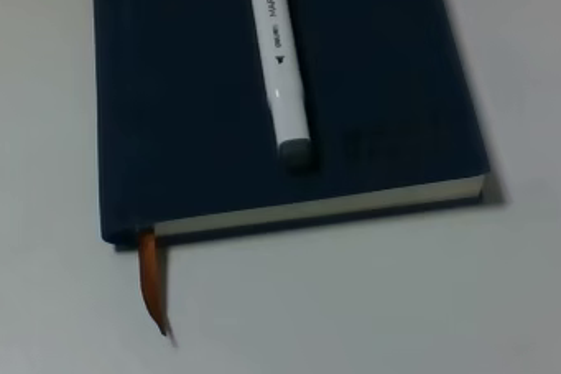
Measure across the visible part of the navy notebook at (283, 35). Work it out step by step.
Actual span ≈ 15.4 cm
Edge pixels: (96, 64), (444, 11)
Span in the image = √((444 − 96)² + (64 − 11)²) = 352 px
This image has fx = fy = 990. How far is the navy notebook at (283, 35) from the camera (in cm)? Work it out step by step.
Distance = focal length × actual span ÷ span in the image = 990 × 15.4 ÷ 352 = 43.3 cm
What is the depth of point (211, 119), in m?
0.414
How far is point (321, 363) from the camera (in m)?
0.372
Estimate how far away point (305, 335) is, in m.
0.379
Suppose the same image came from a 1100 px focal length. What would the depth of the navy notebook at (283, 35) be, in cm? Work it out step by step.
Distance = focal length × actual span ÷ span in the image = 1100 × 15.4 ÷ 352 = 48.1 cm
